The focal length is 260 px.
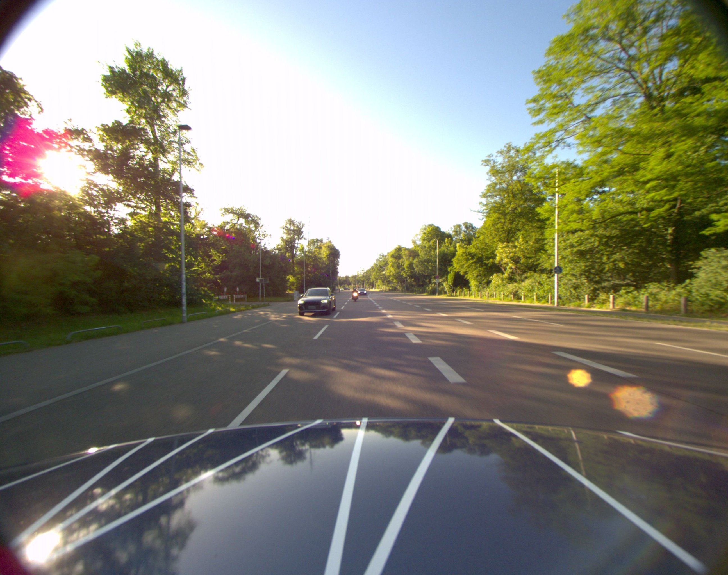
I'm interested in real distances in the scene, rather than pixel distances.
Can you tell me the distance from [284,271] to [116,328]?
1355 inches

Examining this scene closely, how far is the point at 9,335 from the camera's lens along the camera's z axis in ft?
31.7

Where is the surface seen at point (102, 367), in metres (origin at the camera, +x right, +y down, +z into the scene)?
(-6.13, 1.80, 5.96)

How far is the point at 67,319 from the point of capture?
42.0ft

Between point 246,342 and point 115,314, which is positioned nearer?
point 246,342

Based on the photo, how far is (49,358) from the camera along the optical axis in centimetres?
708

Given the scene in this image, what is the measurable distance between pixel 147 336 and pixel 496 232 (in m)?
36.5

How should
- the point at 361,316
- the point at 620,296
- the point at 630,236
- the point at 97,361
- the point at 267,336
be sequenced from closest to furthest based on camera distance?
the point at 97,361 < the point at 267,336 < the point at 361,316 < the point at 620,296 < the point at 630,236

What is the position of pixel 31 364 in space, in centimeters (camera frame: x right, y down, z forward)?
(-841, 187, 643)

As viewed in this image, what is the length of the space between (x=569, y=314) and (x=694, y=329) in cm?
444

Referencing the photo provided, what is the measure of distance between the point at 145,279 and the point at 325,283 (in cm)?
5361

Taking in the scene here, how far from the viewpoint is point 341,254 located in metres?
79.3

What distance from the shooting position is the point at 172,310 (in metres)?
19.0

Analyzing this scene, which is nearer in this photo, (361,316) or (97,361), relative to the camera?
(97,361)

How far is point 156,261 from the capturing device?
63.3 feet

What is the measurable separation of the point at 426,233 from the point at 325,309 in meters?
64.1

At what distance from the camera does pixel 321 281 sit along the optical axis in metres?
65.9

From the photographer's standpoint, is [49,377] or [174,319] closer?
[49,377]

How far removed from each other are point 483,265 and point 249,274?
32336 millimetres

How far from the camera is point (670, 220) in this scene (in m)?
14.6

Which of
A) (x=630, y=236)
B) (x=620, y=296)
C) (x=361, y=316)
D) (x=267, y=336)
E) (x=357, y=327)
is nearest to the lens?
(x=267, y=336)

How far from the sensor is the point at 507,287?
26434 millimetres

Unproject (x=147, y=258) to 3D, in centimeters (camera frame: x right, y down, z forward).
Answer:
(-1466, -211, 1716)
